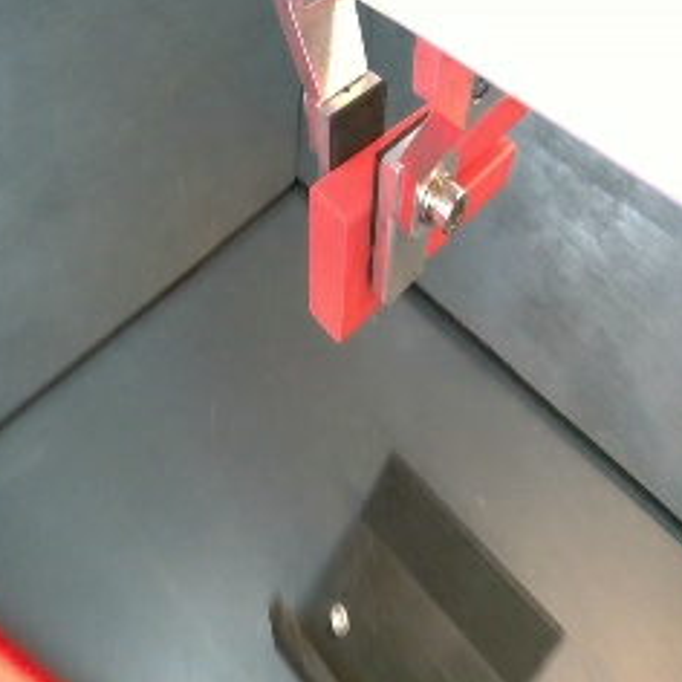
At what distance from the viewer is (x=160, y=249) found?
35.9 cm

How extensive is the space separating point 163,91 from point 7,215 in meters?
0.130

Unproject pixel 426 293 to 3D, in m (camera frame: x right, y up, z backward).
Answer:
(0.072, 0.030, -0.383)

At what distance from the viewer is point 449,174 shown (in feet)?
0.388

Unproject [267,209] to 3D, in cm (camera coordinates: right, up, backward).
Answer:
(-6.9, 9.2, -42.4)

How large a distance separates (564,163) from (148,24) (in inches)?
12.86

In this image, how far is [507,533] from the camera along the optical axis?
30.4 cm

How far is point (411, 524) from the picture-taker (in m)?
0.278

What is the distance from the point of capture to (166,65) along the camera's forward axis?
1.159 feet

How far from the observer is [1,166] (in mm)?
295

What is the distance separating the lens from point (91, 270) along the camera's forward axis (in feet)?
1.081

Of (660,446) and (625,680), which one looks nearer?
(625,680)

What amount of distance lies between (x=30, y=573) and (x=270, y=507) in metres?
0.144

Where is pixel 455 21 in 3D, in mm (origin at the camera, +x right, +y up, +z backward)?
(20, 42, -78)

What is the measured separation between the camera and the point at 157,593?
270 mm

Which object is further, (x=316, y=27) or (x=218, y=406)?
(x=218, y=406)

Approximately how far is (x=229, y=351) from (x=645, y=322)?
0.997 feet

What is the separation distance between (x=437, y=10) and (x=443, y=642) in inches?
10.20

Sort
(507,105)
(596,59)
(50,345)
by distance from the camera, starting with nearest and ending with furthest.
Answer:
(596,59)
(507,105)
(50,345)

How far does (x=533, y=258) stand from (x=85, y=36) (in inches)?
13.81

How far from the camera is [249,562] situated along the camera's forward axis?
28.2cm

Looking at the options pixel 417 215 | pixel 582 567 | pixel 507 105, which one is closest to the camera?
pixel 417 215
